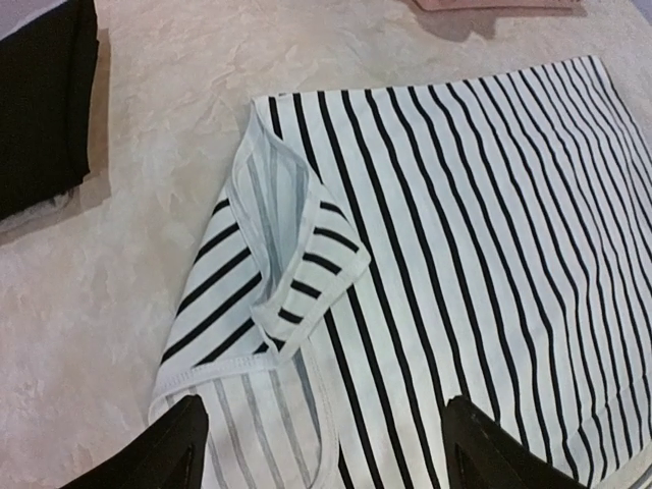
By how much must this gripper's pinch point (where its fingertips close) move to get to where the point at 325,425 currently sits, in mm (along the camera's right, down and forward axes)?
(1, 64, 104)

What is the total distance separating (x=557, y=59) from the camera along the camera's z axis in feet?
0.930

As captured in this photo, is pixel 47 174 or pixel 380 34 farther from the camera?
pixel 380 34

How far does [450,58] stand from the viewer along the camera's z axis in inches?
10.63

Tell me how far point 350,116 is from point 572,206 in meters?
0.200

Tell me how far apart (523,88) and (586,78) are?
11.2 cm

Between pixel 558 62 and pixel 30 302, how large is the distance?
549mm

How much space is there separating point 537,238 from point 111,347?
0.322 meters

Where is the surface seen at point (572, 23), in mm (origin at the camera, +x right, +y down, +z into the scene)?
(319, -277, 306)

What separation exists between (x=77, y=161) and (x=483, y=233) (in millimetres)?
286

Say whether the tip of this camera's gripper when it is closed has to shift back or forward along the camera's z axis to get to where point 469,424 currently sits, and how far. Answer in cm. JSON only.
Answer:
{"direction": "back", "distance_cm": 1.7}

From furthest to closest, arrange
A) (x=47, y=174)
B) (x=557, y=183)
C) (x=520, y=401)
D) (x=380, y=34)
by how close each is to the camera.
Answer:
1. (x=380, y=34)
2. (x=557, y=183)
3. (x=520, y=401)
4. (x=47, y=174)

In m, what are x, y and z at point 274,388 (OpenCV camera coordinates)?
(-0.031, 0.093, 0.202)

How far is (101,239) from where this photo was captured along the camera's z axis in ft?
0.718

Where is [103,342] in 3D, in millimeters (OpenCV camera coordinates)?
(-154, 72, 202)

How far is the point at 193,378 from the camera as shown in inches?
7.89

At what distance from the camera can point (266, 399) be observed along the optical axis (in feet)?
0.656

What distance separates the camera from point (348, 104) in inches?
9.88

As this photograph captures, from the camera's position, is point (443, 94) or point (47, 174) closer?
point (47, 174)

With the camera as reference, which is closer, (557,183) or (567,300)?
(567,300)

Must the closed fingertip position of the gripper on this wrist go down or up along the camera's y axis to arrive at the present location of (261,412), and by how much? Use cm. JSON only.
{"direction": "down", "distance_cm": 5.6}

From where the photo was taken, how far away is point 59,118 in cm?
18.6

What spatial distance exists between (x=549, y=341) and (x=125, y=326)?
0.304 metres

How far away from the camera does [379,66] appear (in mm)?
262

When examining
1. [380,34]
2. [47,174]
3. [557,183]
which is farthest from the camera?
[380,34]

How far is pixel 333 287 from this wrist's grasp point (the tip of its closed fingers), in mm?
112

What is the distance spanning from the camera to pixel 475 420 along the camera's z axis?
75 millimetres
